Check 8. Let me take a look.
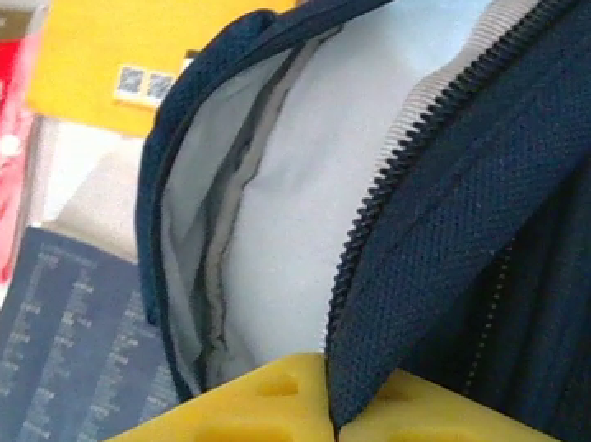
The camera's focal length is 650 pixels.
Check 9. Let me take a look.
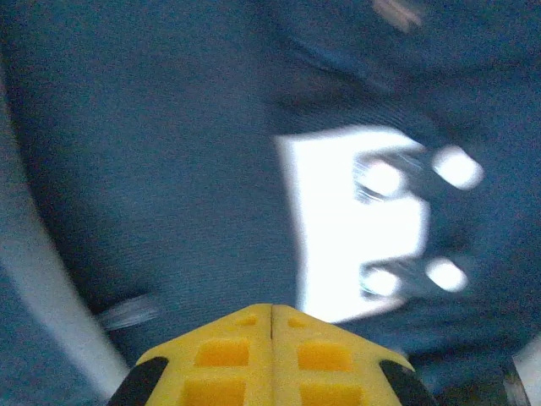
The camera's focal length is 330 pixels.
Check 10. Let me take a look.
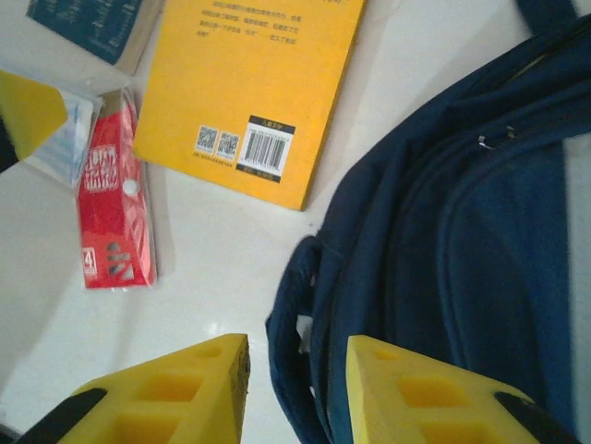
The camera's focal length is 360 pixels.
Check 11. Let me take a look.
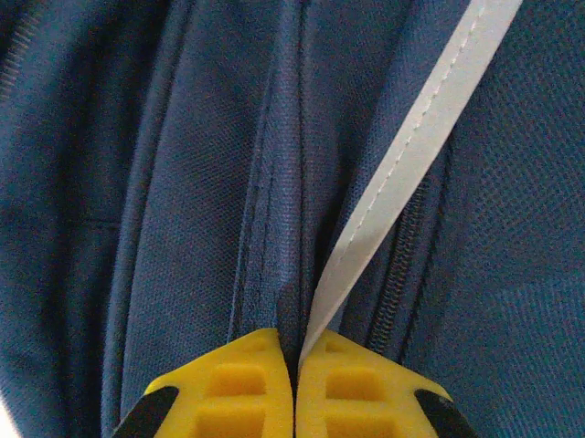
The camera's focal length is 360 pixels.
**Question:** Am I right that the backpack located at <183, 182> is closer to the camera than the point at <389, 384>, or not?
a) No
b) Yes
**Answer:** a

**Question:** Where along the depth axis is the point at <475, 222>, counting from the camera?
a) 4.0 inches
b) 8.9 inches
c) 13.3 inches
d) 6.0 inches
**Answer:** a

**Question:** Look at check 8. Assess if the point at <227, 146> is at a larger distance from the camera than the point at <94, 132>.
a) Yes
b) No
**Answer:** b

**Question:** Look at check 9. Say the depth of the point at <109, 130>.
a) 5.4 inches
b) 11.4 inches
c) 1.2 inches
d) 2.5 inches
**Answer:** a

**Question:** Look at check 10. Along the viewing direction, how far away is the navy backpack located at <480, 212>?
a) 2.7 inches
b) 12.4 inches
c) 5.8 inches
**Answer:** c

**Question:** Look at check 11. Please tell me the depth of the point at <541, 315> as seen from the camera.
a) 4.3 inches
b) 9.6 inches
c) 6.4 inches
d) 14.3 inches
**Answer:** a

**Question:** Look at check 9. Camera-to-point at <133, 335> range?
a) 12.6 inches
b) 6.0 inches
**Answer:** b

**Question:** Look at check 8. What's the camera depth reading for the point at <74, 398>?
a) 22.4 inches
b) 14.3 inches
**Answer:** b

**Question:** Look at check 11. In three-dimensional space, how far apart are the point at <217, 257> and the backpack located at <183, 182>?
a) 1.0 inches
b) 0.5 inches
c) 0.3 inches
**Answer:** a

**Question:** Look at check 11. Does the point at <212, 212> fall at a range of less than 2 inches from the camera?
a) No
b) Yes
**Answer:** a

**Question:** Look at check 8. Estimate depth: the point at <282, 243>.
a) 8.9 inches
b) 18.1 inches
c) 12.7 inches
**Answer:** c

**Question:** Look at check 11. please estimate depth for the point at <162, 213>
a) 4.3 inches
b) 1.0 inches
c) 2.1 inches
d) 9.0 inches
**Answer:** a

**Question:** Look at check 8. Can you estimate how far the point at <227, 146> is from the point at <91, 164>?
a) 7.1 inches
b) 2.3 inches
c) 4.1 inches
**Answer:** c

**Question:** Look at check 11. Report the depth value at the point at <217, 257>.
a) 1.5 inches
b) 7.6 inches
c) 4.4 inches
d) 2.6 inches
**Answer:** c

